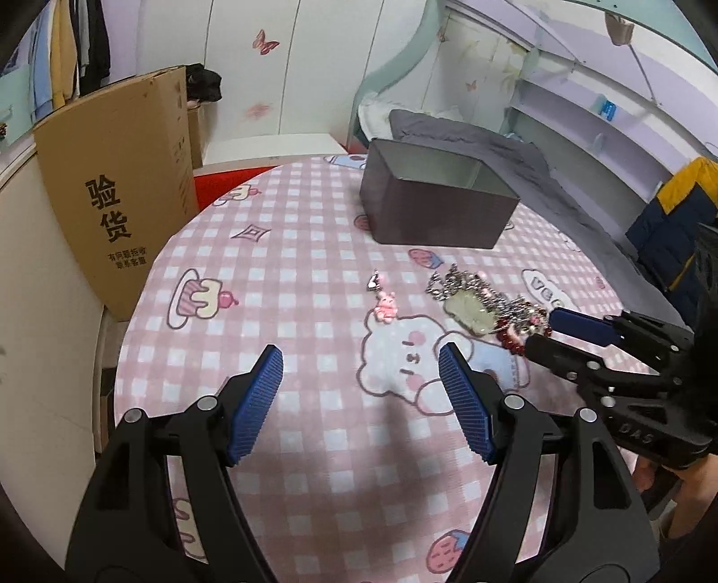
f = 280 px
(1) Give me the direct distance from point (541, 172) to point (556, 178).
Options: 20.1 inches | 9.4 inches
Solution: 9.4 inches
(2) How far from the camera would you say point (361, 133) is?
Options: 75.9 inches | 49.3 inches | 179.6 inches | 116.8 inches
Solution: 49.3 inches
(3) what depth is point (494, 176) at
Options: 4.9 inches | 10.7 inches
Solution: 10.7 inches
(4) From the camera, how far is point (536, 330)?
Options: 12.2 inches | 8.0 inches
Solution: 8.0 inches
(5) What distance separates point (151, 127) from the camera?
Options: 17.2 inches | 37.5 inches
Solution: 17.2 inches
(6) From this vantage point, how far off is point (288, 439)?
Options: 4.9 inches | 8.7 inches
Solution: 4.9 inches
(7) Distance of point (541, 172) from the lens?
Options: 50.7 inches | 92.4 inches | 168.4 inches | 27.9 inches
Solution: 50.7 inches
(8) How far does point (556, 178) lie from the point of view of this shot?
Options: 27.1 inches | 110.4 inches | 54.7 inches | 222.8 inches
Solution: 54.7 inches
